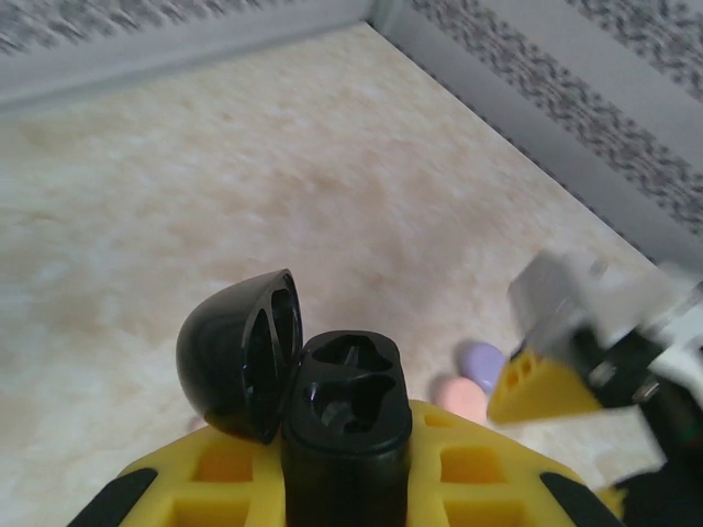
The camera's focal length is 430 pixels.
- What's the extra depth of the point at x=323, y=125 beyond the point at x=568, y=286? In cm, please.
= 39
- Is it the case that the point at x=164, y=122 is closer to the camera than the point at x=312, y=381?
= nope
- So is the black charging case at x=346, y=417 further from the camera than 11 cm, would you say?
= nope
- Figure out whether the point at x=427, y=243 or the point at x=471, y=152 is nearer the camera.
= point at x=427, y=243
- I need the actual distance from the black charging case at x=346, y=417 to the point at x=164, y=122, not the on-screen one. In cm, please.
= 47
